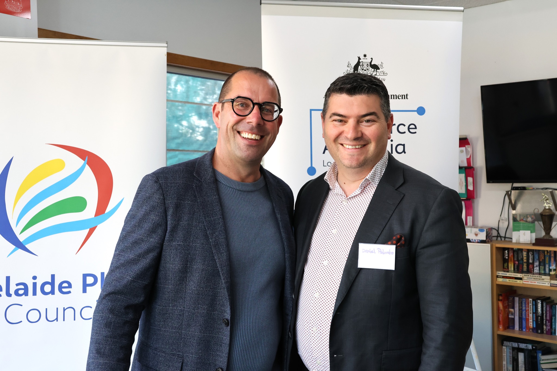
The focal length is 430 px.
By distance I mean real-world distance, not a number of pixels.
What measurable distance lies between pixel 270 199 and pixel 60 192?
4.52 ft

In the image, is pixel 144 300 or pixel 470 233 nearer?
pixel 144 300

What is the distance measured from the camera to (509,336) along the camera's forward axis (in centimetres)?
429

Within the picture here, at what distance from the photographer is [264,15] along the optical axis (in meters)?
2.53

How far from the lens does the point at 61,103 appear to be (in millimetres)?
2492

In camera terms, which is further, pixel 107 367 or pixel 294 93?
pixel 294 93

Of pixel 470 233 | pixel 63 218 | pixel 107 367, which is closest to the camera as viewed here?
pixel 107 367

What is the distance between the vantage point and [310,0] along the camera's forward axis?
4.66 metres

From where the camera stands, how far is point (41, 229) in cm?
242

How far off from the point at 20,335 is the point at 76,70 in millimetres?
1509

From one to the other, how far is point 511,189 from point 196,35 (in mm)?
3507

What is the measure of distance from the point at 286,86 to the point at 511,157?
292cm

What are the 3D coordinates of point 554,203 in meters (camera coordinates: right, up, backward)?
(2.65, -0.17, -4.17)

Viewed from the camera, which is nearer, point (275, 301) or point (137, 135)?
point (275, 301)

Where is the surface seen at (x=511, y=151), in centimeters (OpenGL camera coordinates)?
(233, 34, -436)

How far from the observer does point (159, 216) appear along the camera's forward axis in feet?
4.75

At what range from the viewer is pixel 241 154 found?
5.42 feet

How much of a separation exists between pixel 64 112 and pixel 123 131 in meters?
0.33

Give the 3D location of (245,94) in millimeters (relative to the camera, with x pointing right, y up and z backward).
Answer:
(-127, 353, -1679)

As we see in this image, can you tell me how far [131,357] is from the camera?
8.72ft

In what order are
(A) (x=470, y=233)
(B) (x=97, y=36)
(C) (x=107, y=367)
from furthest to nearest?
1. (A) (x=470, y=233)
2. (B) (x=97, y=36)
3. (C) (x=107, y=367)

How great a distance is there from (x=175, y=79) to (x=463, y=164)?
3139 millimetres

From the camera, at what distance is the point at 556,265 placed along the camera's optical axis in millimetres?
3986
